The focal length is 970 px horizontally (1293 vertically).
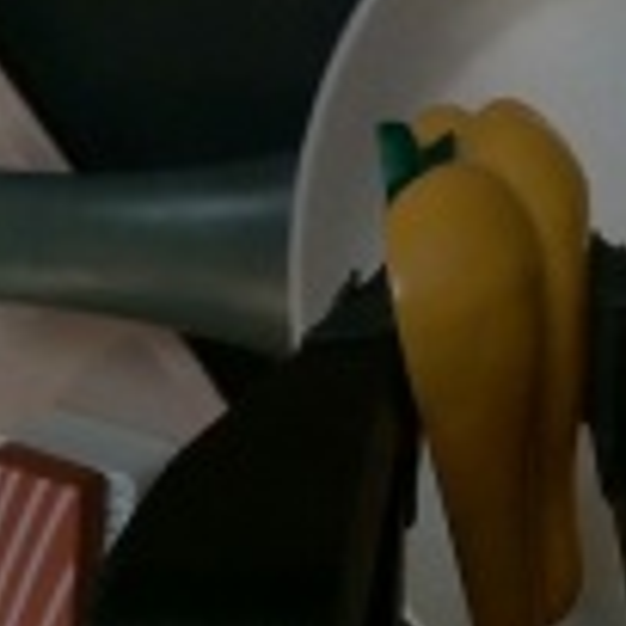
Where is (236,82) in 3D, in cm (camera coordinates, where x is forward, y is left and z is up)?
(21.5, 1.7, 3.8)

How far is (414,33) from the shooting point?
0.568 ft

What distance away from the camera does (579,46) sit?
6.97 inches

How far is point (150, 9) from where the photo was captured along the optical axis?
221 millimetres

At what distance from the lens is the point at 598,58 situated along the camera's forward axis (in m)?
0.176

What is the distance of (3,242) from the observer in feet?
0.678

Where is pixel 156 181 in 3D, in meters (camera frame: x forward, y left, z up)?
(0.202, 0.031, 0.021)

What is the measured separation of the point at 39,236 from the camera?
8.08 inches

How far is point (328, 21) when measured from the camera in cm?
20.5

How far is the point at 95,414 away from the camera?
0.792ft

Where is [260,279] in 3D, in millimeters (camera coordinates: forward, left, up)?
(193, 10, 5)

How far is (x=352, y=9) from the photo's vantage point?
0.664 ft
